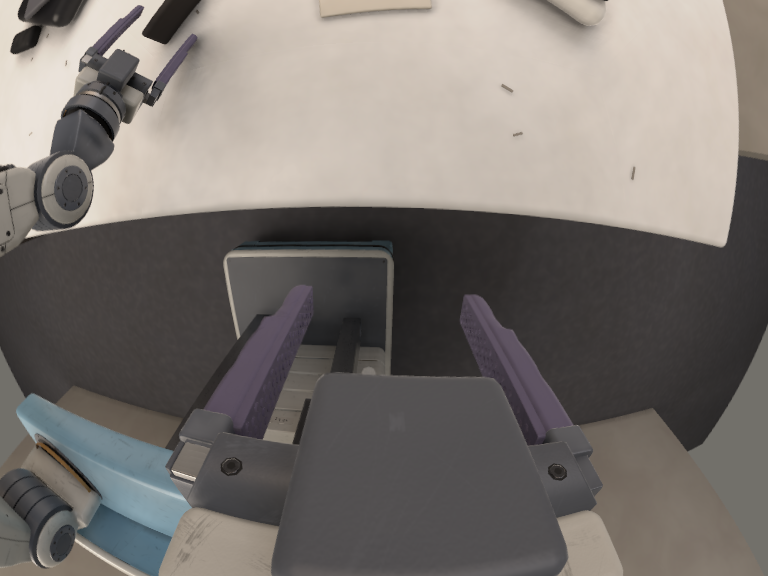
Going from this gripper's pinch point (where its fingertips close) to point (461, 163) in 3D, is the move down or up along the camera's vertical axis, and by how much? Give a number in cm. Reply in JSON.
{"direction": "up", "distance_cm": 15.2}

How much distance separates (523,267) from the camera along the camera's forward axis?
1.16 meters

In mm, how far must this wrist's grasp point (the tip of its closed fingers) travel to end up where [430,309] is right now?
1082

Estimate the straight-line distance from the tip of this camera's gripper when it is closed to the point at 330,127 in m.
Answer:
0.25

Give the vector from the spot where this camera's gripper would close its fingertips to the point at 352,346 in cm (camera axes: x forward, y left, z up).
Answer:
(67.2, 8.8, -15.0)

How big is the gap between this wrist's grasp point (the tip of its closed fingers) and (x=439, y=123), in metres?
0.25

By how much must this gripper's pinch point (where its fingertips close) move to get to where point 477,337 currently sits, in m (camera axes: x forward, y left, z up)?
(-0.031, -0.040, -0.014)

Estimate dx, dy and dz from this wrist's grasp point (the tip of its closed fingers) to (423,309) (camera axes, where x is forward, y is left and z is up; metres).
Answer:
(1.063, -0.154, -0.076)

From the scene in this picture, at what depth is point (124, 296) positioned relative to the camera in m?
1.22

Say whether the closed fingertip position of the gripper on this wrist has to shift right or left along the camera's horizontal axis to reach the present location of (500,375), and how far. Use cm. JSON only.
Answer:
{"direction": "right", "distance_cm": 4.0}

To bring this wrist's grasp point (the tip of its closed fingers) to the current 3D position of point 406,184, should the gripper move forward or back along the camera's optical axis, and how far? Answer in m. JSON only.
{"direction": "forward", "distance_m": 0.177}

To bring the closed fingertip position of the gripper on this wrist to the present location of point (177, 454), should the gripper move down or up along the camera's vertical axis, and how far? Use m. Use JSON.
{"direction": "down", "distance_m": 0.032}

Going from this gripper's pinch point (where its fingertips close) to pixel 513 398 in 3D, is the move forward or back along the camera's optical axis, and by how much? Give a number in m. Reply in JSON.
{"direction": "back", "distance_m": 0.074}

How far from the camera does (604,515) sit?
0.95 metres

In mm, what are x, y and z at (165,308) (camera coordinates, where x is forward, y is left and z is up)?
(1241, 1041, -98)

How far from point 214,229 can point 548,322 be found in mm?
1463

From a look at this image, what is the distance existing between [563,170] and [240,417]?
0.41 meters

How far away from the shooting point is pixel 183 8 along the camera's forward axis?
0.22 metres

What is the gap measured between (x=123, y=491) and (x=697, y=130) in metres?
0.94

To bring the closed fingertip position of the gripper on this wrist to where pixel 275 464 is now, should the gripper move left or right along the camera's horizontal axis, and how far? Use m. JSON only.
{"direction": "left", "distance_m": 0.024}
